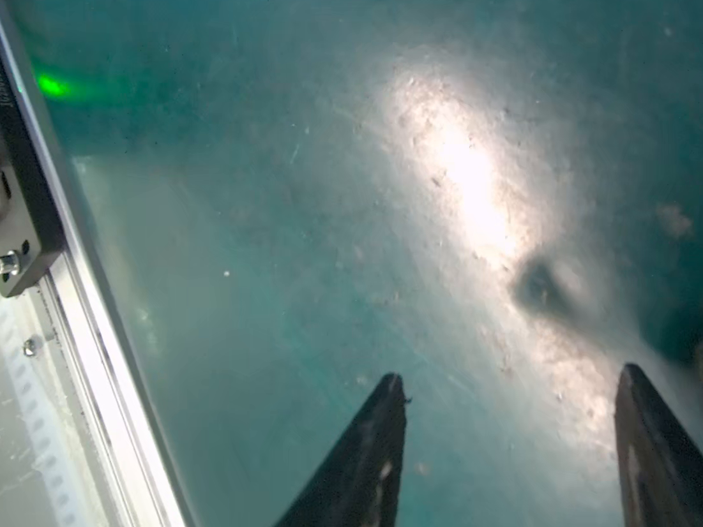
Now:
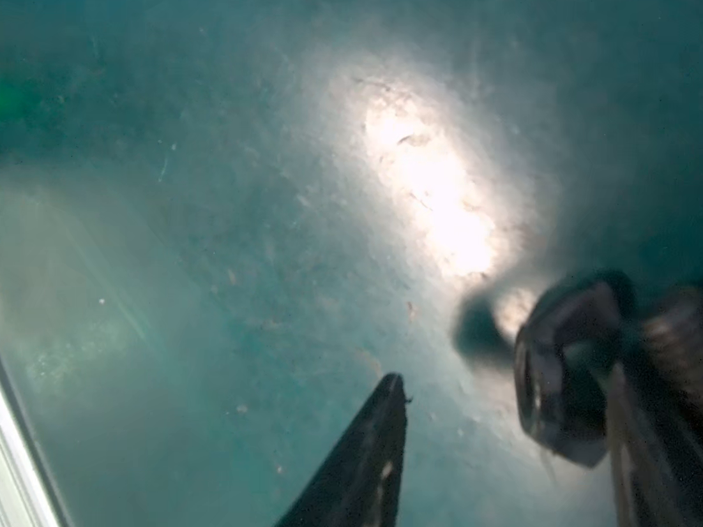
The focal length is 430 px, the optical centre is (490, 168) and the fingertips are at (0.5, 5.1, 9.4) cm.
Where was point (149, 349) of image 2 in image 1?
[270, 320]
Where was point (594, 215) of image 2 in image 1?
out of view
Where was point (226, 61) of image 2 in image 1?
[365, 50]
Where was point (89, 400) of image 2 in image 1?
[207, 366]
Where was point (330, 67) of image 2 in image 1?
[471, 55]
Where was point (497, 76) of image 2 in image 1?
[647, 63]
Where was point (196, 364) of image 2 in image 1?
[317, 336]
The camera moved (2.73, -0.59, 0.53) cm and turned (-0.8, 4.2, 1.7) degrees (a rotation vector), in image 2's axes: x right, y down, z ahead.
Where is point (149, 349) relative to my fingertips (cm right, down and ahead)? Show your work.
In image 1: (270, 320)
Lens distortion: small
With the camera's turn undone = (270, 320) rotated by (0.8, -4.2, -1.7) degrees = (235, 327)
Parallax in x = 235 - 149 = 86 px
Pixels from centre = 235 - 490 = -255 px
Depth = (focal length · move right - pixels from centre · move ahead) / parallax = (430 · 2.73 - (-255) · 0.53) / 86 = (1173.9 - (-135.15)) / 86 = 1309.05 / 86 = 15.2 cm
Right of the camera ≈ -12.1 cm
Down from the camera ≈ 5.9 cm
From the fingertips = (right, down, depth) - fingertips = (-12.1, 5.9, 15.2) - (0.5, 5.1, 9.4) = (-12.6, 0.8, 5.8) cm
If I closed now, would that point be between the fingertips? no
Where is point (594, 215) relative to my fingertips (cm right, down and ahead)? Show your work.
In image 1: out of view, so can't triangulate
Estimated depth ≈ 9.3 cm
Right of the camera = (x - centre x) · depth / focal length = (594 - 490) · 9.3 / 430 = 2.2 cm
Down from the camera = (y - centre y) · depth / focal length = (215 - 168) · 9.3 / 430 = 1.0 cm
From the fingertips = (right, down, depth) - fingertips = (2.2, 1.0, 9.3) - (0.5, 5.1, 9.4) = (1.7, -4.1, -0.1) cm
If I closed now, would that point be between the fingertips? no
